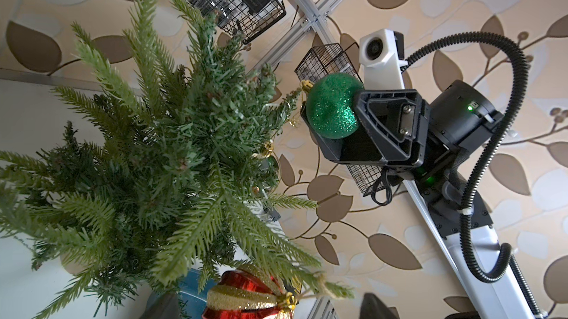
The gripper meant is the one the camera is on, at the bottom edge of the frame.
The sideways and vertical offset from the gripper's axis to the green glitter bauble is 2.3 inches to the right and 1.5 inches up.
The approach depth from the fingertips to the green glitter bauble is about 6.5 inches.
